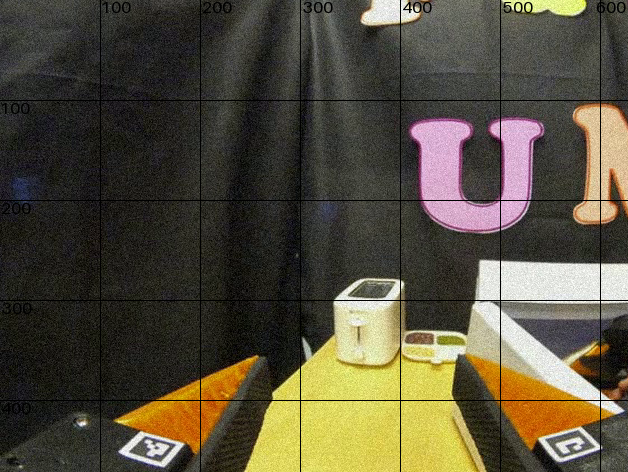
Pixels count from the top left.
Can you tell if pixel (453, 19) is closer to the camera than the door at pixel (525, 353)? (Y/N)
N

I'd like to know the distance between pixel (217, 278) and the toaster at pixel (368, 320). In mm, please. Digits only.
301

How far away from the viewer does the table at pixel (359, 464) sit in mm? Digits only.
388

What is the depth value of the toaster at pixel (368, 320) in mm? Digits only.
645

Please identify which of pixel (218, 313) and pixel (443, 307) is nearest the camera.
pixel (218, 313)

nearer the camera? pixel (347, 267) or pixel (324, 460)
pixel (324, 460)

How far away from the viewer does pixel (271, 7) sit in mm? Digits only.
752

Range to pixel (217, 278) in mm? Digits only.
679

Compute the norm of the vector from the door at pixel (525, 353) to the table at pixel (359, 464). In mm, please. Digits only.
282

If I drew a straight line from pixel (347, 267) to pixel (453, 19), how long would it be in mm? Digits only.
791

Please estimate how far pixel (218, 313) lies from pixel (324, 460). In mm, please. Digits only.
384

